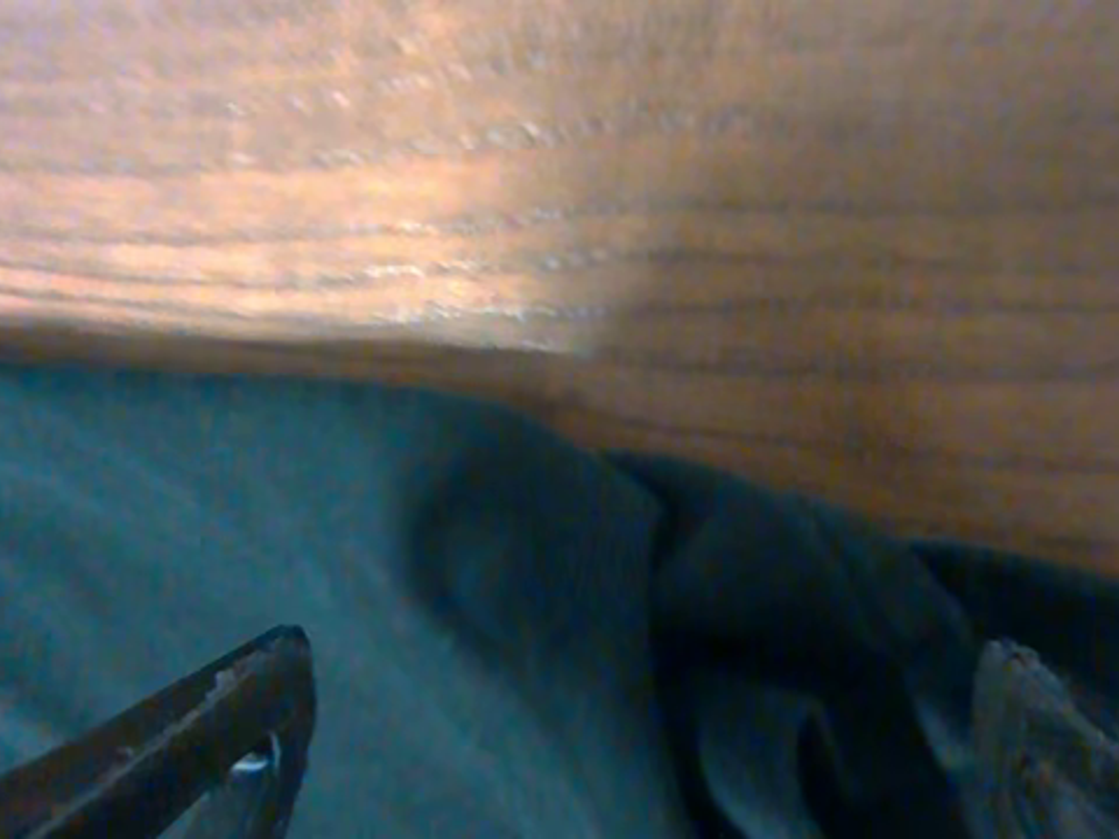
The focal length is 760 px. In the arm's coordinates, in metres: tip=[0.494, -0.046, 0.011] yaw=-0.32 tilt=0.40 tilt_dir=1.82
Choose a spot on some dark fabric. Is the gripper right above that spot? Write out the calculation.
Dark fabric: pixel (639, 653)
Where the gripper would land: (648, 676)
Gap right in the picture ≈ -0.001 m
Gap up in the picture ≈ 0.003 m
Picture right, in the arm's axes = (cos(yaw), sin(yaw)) = (cos(-0.32), sin(-0.32)) = (0.949, -0.315)
Picture up, in the arm's axes = (-sin(yaw), cos(yaw)) = (0.315, 0.949)
Move = gap right × picture right + gap up × picture up = -0.001 × (0.949, -0.315) + 0.003 × (0.315, 0.949) = (0.000, 0.003) m
New position = tip + move = (0.494, -0.046) + (0.000, 0.003) = (0.494, -0.043) m
Distance to move = √(0.000² + 0.003²) = 0.003 m
Lined up (within 0.02 m)? 0.003 < 0.02, so yes
